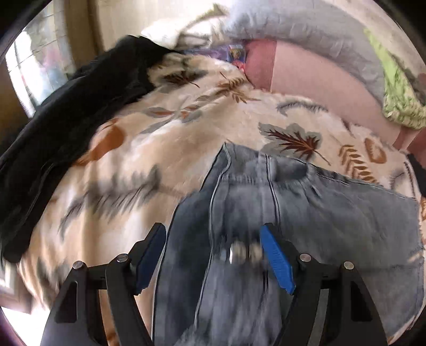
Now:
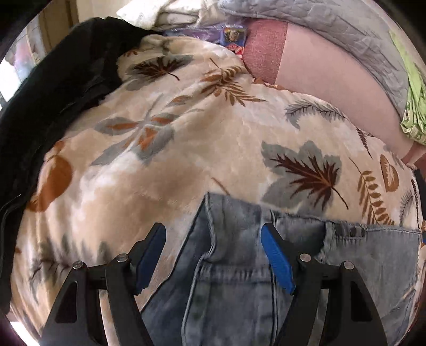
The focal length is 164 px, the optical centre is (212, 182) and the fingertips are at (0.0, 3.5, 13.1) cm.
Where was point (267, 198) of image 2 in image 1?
[263, 150]
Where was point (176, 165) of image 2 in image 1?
[204, 128]
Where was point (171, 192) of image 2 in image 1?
[202, 141]
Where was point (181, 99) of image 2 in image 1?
[203, 97]
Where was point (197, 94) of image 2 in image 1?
[213, 95]
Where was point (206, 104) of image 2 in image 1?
[220, 100]
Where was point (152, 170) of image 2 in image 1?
[191, 128]
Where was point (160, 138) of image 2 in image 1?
[193, 115]
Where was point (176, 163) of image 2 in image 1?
[205, 128]
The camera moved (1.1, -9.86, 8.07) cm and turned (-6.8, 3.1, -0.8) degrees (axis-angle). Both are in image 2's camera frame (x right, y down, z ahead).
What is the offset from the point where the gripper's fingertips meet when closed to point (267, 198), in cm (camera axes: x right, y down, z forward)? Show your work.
In image 1: (263, 150)
Lens distortion: small
With the camera's turn undone = (263, 150) rotated by (6.8, -3.1, 0.8) degrees = (255, 131)
Parallax in y = 131 - 198 = -67 px
Pixels from centre = 131 - 182 = -51 px
Depth = (focal length * move down - pixels from centre * move ahead) / parallax = (164 * (-9.86) - (-51) * 8.07) / (-67) = (-1617.04 - (-411.57)) / (-67) = -1205.47 / (-67) = 18.0 cm
Right of the camera ≈ 6.4 cm
Down from the camera ≈ 1.8 cm
Offset = (right, down, depth) - fingertips = (6.4, 1.8, 18.0) - (0.0, 3.5, 13.1) = (6.4, -1.7, 4.9) cm
If I closed now, would that point be between the fingertips? no
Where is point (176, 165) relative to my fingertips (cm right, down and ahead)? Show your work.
In image 1: (204, 128)
Lens distortion: small
With the camera's turn undone = (204, 128) rotated by (6.8, -3.1, 0.8) degrees = (195, 105)
Parallax in y = 105 - 165 = -60 px
Pixels from centre = 105 - 182 = -77 px
Depth = (focal length * move down - pixels from centre * move ahead) / parallax = (164 * (-9.86) - (-77) * 8.07) / (-60) = (-1617.04 - (-621.39)) / (-60) = -995.65 / (-60) = 16.6 cm
Right of the camera = (x - centre x) * depth / focal length = (176 - 212) * 16.6 / 164 = -3.6 cm
Down from the camera = (y - centre y) * depth / focal length = (165 - 182) * 16.6 / 164 = -1.7 cm
Offset = (right, down, depth) - fingertips = (-3.6, -1.7, 16.6) - (0.0, 3.5, 13.1) = (-3.6, -5.2, 3.5) cm
If I closed now, would that point be between the fingertips? no
